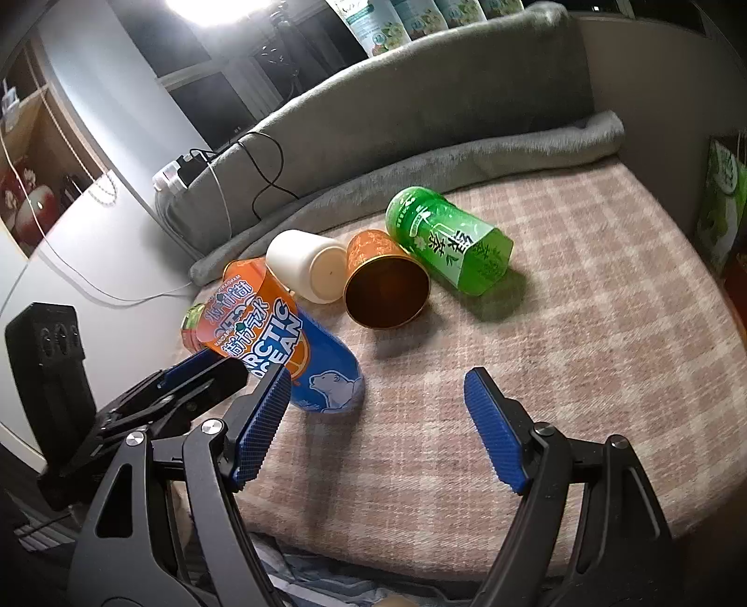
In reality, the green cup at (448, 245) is 56 millimeters wide.
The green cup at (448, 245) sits 205 millimeters from the camera.
